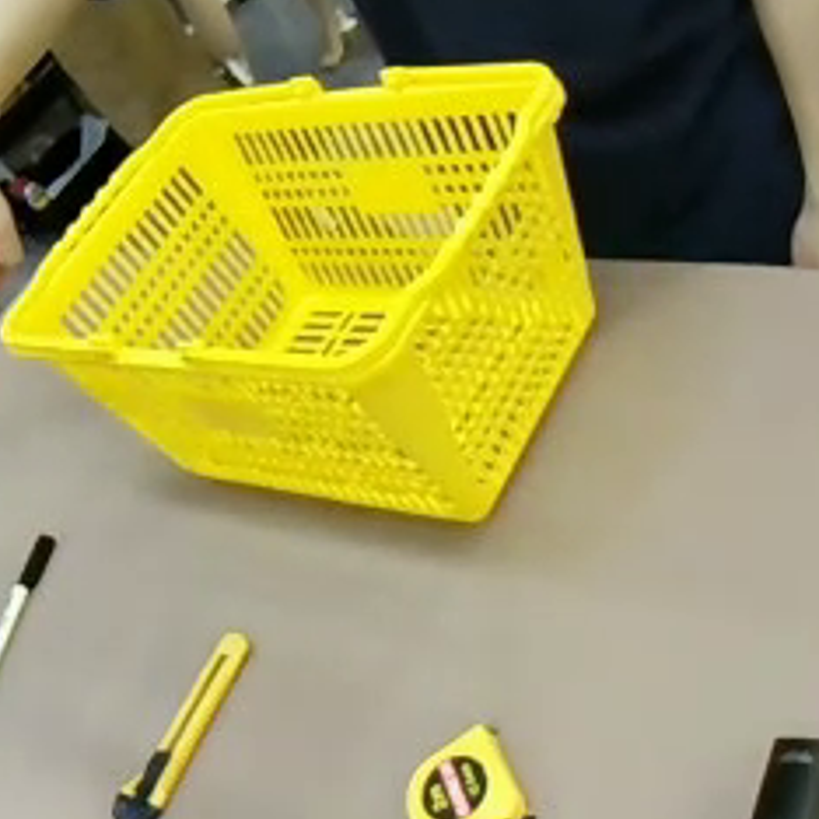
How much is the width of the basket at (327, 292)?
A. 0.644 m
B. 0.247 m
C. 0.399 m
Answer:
C
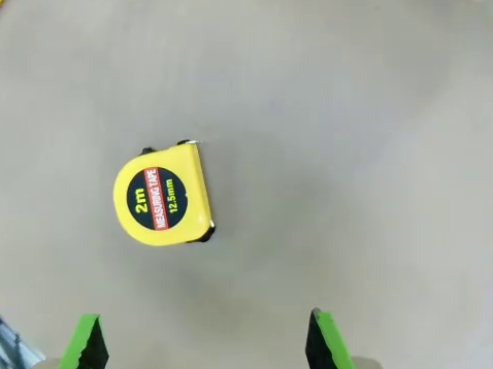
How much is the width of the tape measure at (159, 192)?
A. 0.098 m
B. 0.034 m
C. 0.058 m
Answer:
C
